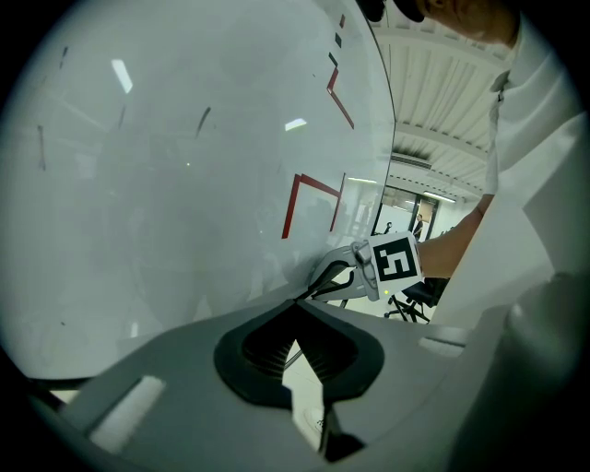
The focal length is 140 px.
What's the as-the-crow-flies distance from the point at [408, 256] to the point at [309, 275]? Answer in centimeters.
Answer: 18.0 centimeters
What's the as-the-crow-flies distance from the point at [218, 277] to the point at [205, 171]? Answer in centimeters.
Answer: 9.4 centimeters
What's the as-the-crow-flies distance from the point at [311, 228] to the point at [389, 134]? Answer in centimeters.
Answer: 73.4 centimeters
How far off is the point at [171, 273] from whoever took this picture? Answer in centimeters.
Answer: 8.4 centimeters
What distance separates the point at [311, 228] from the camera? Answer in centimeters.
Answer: 22.1 centimeters
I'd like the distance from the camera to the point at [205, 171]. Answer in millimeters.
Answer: 83 millimeters
